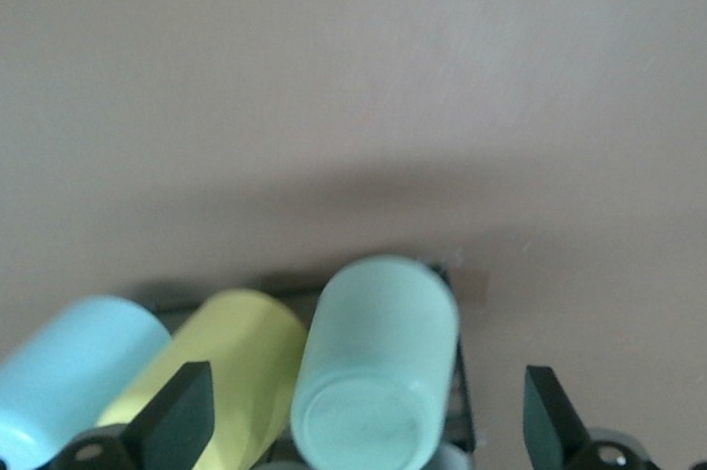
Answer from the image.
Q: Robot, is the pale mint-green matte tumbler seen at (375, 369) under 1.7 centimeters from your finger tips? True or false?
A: False
